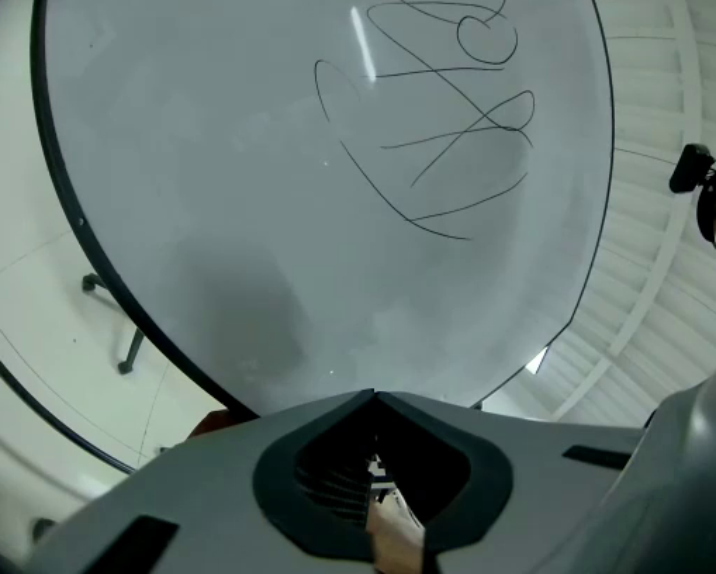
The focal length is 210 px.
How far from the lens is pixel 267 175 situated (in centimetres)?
14.6

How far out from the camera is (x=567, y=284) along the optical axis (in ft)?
1.384

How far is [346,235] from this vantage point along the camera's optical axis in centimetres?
19.2

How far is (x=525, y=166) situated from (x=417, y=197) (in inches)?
7.09

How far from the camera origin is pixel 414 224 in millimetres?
207

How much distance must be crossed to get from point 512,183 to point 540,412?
10.585 ft

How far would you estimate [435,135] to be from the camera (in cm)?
16.8

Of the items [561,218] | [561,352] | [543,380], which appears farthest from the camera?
[543,380]

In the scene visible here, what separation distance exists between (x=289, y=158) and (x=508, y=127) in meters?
0.249

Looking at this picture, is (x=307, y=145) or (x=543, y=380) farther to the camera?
(x=543, y=380)

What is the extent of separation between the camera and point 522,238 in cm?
27.1

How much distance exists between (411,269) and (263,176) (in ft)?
0.558

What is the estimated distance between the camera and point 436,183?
0.630 ft

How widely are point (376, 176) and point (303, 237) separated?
0.274 ft

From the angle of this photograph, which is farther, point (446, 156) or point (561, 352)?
point (561, 352)

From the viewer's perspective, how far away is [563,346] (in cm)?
166.4

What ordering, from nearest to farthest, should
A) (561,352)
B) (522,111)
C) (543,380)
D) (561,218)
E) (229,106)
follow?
(229,106), (522,111), (561,218), (561,352), (543,380)

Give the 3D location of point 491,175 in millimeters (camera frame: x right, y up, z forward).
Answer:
(156, 133, 204)

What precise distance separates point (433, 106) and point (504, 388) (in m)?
3.328

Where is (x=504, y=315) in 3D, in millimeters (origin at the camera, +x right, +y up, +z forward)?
(279, -57, 352)

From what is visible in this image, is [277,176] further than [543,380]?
No

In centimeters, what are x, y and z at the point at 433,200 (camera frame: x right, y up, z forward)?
(7.7, 9.0, 20.0)

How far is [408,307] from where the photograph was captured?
257mm
